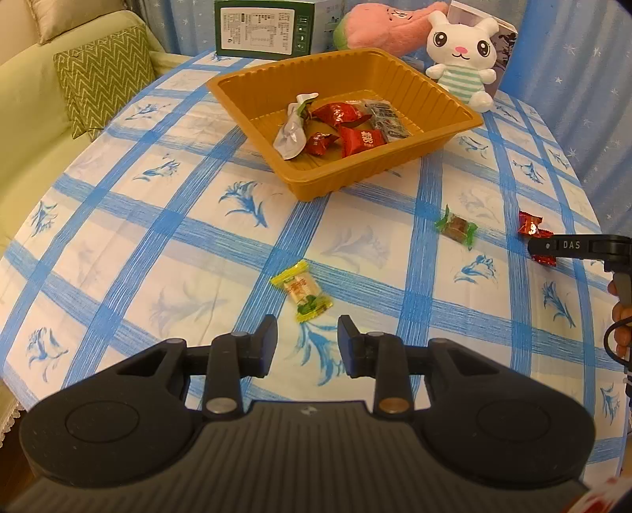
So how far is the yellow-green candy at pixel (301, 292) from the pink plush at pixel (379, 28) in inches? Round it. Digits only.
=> 20
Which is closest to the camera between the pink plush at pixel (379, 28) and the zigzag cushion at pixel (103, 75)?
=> pink plush
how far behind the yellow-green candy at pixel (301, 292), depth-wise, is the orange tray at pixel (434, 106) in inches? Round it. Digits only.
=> 5
